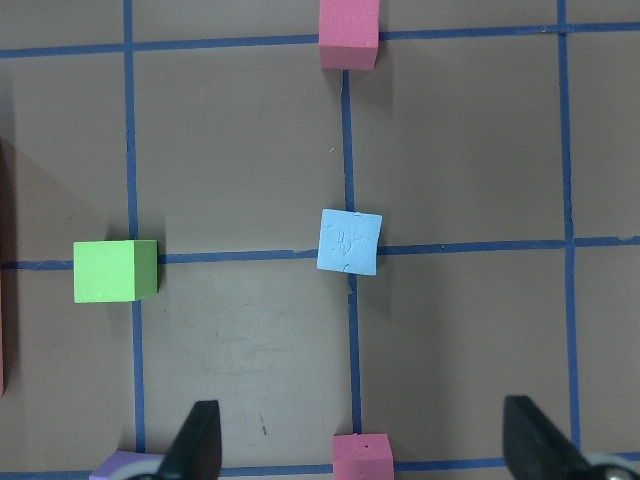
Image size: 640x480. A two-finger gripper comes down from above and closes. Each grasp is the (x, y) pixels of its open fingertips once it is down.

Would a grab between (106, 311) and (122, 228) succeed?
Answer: Yes

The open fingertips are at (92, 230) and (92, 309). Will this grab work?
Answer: Yes

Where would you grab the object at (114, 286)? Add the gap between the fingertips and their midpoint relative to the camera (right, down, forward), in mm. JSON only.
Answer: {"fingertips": [[104, 232], [135, 306]], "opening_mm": 85, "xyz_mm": [-213, 29, 487]}

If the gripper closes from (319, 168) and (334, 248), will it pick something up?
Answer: No

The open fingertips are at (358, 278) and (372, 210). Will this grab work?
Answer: Yes

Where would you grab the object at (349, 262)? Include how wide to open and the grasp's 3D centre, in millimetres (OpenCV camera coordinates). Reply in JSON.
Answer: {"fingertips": [[309, 237], [384, 246]], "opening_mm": 79, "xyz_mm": [26, 0, 485]}

